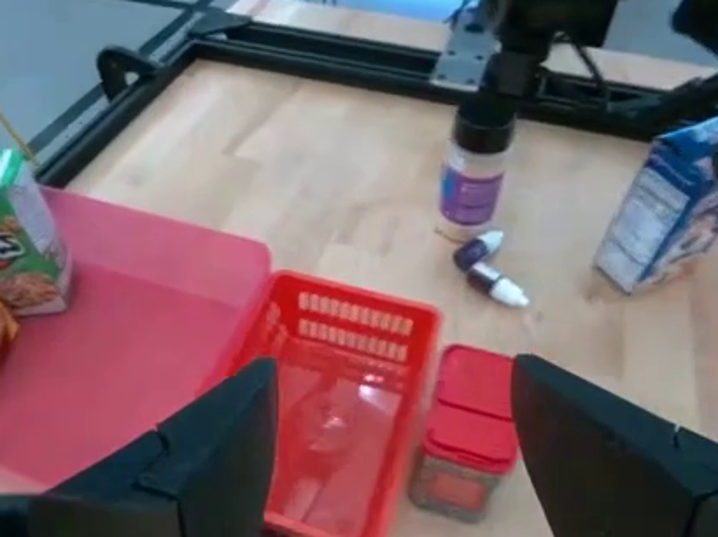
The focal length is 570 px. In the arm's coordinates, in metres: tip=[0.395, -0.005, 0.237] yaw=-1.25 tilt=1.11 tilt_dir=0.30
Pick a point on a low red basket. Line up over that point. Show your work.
Low red basket: pixel (347, 338)
Where the gripper would land: below the picture
Offset right in the picture ≈ 0.003 m
Offset up in the picture ≈ 0.175 m
Picture right, in the arm's axes = (cos(yaw), sin(yaw)) = (cos(-1.25), sin(-1.25)) = (0.315, -0.949)
Picture up, in the arm's axes = (-sin(yaw), cos(yaw)) = (0.949, 0.315)
Move = offset right × picture right + offset up × picture up = 0.003 × (0.315, -0.949) + 0.175 × (0.949, 0.315) = (0.167, 0.052) m
New position = tip + move = (0.395, -0.005) + (0.167, 0.052) = (0.562, 0.047) m
Distance to move = √(0.167² + 0.052²) = 0.175 m
Lined up to begin with (within 0.02 m)? 0.175 ≥ 0.02, so no
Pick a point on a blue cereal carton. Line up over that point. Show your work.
Blue cereal carton: pixel (678, 209)
Where the gripper would land: below the picture
Offset right in the picture ≈ 0.213 m
Offset up in the picture ≈ 0.220 m
Picture right, in the arm's axes = (cos(yaw), sin(yaw)) = (cos(-1.25), sin(-1.25)) = (0.315, -0.949)
Picture up, in the arm's axes = (-sin(yaw), cos(yaw)) = (0.949, 0.315)
Move = offset right × picture right + offset up × picture up = 0.213 × (0.315, -0.949) + 0.220 × (0.949, 0.315) = (0.276, -0.133) m
New position = tip + move = (0.395, -0.005) + (0.276, -0.133) = (0.671, -0.138) m
Distance to move = √(0.276² + (-0.133)²) = 0.306 m
Lined up to begin with (within 0.02 m)? 0.306 ≥ 0.02, so no
